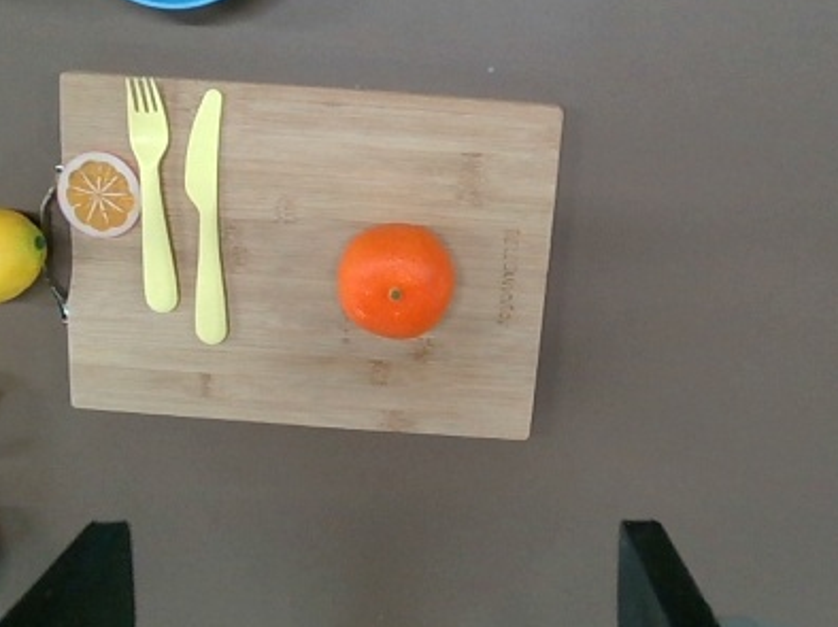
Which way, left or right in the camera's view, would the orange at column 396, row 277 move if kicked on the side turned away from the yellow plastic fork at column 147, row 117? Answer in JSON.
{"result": "left"}
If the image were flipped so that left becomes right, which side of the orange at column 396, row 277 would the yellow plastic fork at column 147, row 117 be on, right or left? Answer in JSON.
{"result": "right"}
